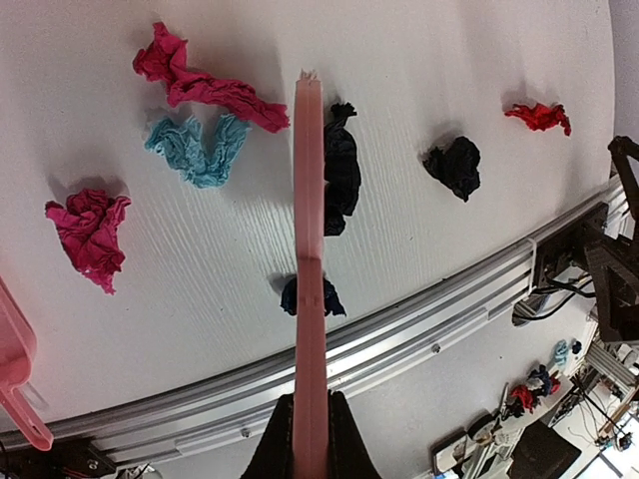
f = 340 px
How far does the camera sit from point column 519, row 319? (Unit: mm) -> Approximately 423 millimetres
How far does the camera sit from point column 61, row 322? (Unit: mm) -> Approximately 236 millimetres
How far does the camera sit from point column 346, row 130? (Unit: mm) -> Approximately 252 millimetres
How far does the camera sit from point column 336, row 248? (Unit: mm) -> Approximately 292 millimetres
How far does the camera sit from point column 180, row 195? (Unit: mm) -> Approximately 232 millimetres
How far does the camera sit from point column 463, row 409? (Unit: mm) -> Approximately 489 millimetres
